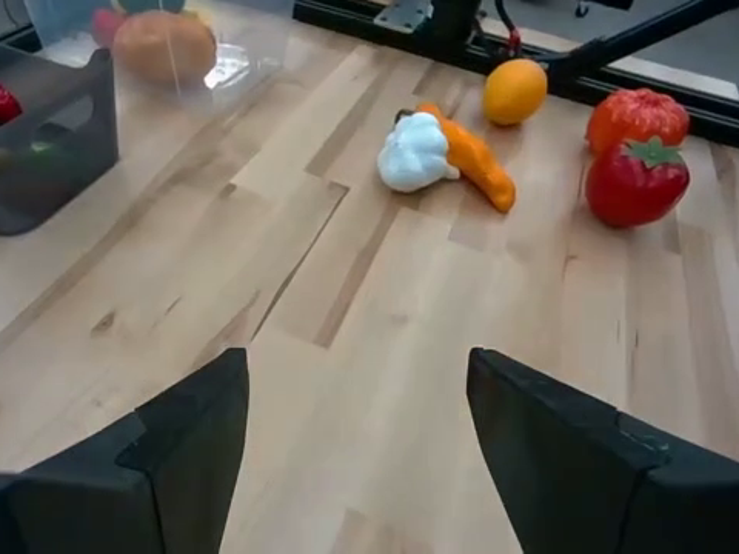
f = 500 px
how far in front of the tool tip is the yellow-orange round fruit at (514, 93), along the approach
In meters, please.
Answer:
0.406 m.
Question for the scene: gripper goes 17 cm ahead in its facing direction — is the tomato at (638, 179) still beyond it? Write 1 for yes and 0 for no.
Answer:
1
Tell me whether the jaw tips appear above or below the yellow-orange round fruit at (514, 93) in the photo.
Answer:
Below.
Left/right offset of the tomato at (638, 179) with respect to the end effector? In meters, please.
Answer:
0.232 m right.
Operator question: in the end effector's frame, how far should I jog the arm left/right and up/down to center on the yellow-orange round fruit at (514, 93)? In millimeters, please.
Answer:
177 mm right, 63 mm up.
